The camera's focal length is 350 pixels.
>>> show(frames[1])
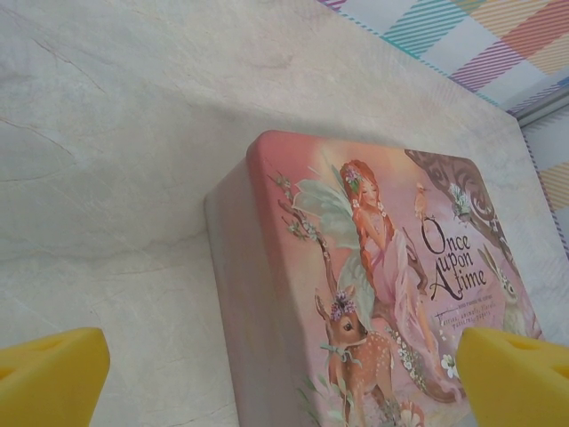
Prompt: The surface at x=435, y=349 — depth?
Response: 20.9 cm.

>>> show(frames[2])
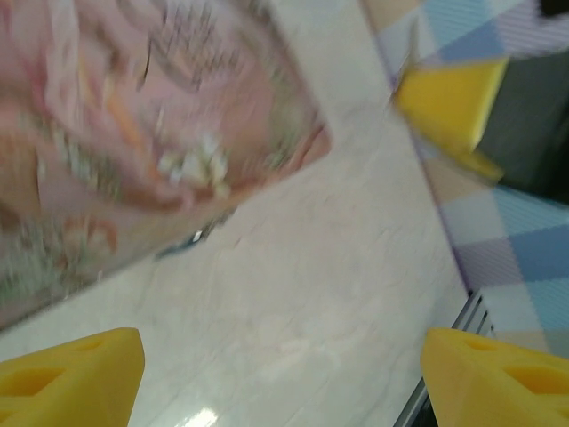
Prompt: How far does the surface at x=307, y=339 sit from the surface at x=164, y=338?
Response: 13.4 cm.

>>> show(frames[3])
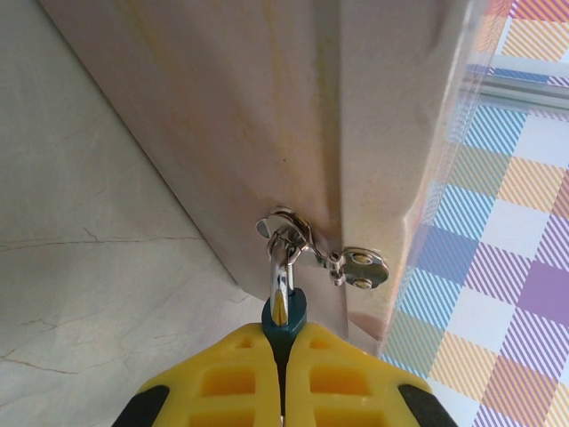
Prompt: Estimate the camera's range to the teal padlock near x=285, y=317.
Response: 8.4 cm.

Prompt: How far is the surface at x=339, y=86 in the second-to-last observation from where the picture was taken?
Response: 47.5 cm.

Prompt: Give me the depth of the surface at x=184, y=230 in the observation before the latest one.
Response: 15.2 cm.

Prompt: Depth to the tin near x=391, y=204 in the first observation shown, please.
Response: 23.2 cm.

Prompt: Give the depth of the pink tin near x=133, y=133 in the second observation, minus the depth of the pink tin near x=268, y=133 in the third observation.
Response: 7.5 cm.

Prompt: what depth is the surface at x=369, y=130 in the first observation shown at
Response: 40.1 cm.

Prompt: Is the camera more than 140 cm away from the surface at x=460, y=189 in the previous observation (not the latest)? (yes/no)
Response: No.

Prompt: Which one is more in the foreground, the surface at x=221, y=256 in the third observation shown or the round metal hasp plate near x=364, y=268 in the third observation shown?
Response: The round metal hasp plate near x=364, y=268 in the third observation shown.

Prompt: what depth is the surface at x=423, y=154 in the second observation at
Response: 67.2 cm.

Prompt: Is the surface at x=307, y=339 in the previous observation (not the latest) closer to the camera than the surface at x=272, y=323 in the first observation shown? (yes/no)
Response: No.

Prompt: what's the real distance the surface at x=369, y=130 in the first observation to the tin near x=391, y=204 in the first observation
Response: 19.4 cm.

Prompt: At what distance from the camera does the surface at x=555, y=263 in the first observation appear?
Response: 56.4 cm.

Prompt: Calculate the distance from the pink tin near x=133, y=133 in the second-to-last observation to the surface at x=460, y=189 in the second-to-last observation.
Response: 63.7 cm.

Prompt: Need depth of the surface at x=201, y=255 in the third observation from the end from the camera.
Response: 23.9 cm.

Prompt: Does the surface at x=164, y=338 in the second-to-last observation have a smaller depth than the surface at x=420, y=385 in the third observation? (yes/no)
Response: No.

